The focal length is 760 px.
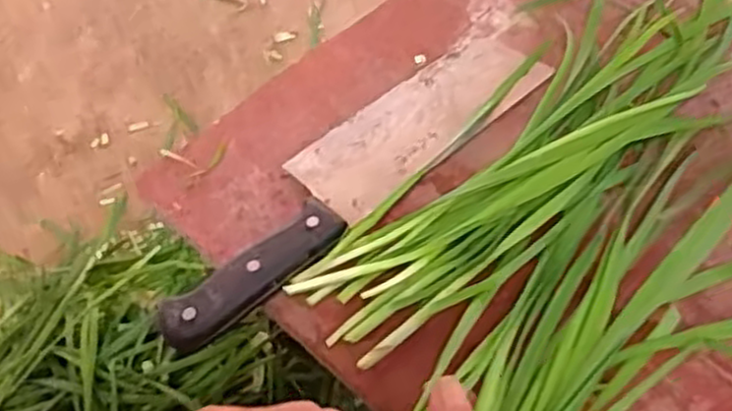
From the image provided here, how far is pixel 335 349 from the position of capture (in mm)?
397

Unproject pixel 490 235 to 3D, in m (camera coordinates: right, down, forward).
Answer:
(0.067, 0.016, 0.407)

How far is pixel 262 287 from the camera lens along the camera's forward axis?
0.407 meters

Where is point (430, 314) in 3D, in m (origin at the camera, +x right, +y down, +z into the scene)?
(0.033, 0.056, 0.390)

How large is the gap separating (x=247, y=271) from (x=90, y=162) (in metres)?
0.629

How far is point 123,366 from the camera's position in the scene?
605mm

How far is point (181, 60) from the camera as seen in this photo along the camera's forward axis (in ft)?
3.488

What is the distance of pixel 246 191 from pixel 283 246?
6.8 centimetres

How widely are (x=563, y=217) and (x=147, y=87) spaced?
0.765 meters

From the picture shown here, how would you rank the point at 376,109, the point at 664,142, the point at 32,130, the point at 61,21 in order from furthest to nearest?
the point at 61,21 > the point at 32,130 > the point at 376,109 > the point at 664,142

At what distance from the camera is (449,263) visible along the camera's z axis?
1.328 feet

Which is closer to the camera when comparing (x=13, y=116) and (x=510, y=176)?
(x=510, y=176)

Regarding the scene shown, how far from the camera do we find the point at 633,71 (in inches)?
19.69

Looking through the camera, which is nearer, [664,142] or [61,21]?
[664,142]

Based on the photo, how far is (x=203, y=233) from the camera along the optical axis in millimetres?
455

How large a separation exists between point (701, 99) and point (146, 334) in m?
0.448

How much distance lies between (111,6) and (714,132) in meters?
0.942

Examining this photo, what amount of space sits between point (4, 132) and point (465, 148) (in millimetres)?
777

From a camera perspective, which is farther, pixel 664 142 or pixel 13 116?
pixel 13 116

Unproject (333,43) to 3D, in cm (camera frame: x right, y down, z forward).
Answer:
(-2.4, -11.7, 55.0)

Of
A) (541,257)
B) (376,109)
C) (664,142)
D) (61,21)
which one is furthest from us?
(61,21)

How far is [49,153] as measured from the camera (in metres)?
0.978

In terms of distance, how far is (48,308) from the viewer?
0.691 metres
